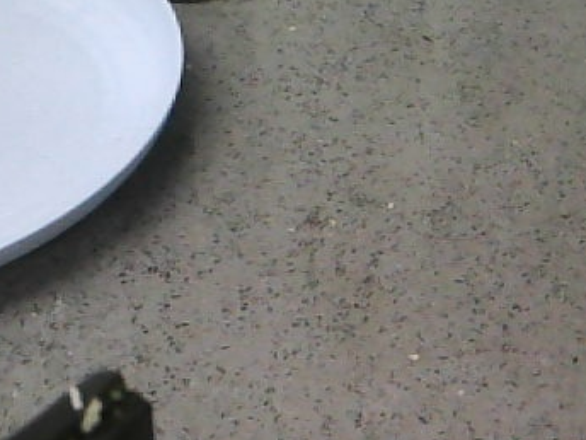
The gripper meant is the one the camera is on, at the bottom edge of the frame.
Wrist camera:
- What is the projected distance from the fingertips to the plate seen at [16, 48] along the approach direction? (in millimetres) Roughly is fine.
= 282
- how far sideways is the plate seen at [16, 48] from the tool tip
(in millimetres) Roughly is fine. Count left as positive.
= 173
